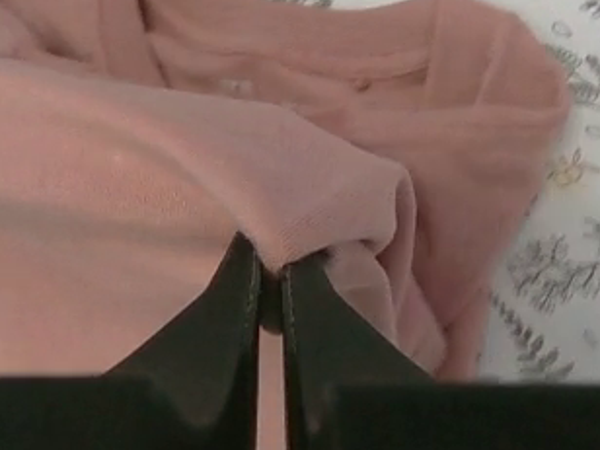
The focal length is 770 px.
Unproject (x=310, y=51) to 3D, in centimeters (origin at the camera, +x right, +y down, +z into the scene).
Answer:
(0.4, -6.7, 29.1)

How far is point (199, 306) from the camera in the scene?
104mm

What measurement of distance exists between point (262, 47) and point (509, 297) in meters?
0.13

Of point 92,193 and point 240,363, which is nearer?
point 240,363

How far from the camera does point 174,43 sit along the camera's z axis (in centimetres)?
31.8

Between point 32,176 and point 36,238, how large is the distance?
0.02 m

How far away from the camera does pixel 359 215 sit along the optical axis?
15.0cm

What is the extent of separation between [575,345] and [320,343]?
18.6cm

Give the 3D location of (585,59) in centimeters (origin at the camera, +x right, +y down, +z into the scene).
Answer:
(9.5, -5.5, 25.3)

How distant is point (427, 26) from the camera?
27.3 centimetres

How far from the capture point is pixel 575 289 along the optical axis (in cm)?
25.4

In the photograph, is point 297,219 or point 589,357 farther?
point 589,357

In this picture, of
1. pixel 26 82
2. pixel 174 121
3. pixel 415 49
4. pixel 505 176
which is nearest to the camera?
pixel 174 121

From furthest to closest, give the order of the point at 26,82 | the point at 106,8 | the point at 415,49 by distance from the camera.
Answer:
the point at 106,8 → the point at 415,49 → the point at 26,82

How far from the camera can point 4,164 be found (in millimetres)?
194

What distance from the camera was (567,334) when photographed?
255 mm

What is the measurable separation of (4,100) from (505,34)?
6.42 inches

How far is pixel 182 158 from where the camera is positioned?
0.15 m

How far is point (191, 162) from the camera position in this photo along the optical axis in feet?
0.50

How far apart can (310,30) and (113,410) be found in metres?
0.27

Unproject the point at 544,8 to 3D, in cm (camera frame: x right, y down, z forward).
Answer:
(8.4, -7.4, 25.9)

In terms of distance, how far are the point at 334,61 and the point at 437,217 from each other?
0.240 feet

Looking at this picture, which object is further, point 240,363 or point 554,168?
point 554,168
